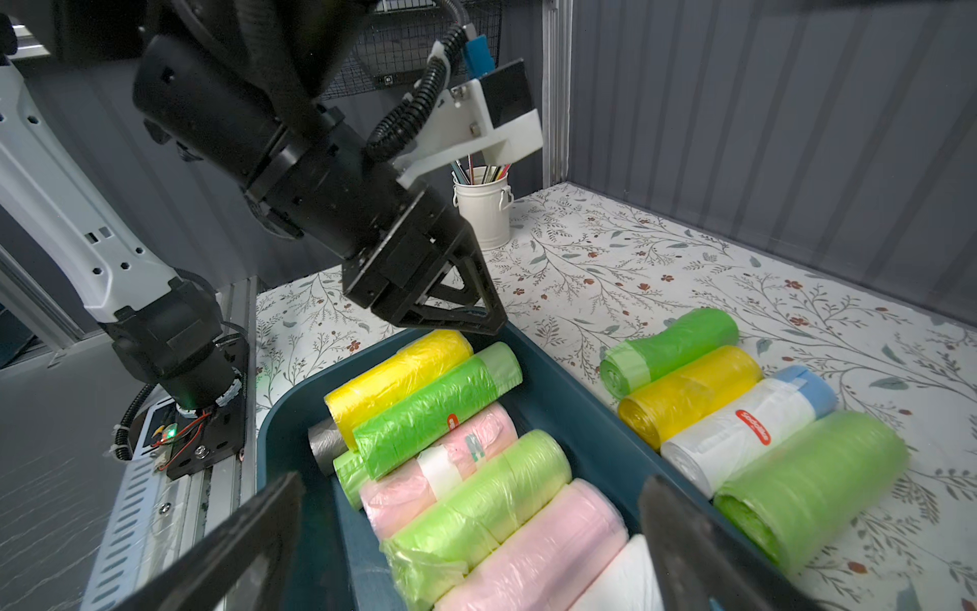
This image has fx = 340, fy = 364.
**After a vertical flip of this frame, where would the yellow roll seen at <666, 406> appear: right or left?**
right

**Fill the blank with left or right so the sentence is incorrect for the camera view: 'The gripper is not to the ___ of the green roll seen at <792, 499>.'**
left

**Which thirds line would the yellow roll seen at <666, 406> have to cross the centre of the frame to reach: right or left?**
left

